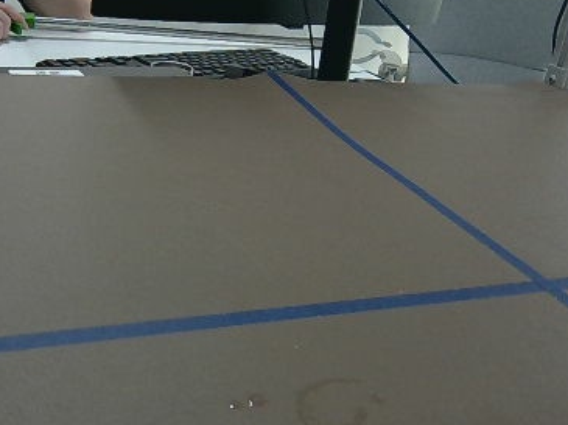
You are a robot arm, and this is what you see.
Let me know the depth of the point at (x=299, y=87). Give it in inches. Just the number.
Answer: 28.3
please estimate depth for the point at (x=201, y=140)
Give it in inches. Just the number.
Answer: 21.6
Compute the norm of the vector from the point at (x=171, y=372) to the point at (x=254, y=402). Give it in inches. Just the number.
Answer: 1.4
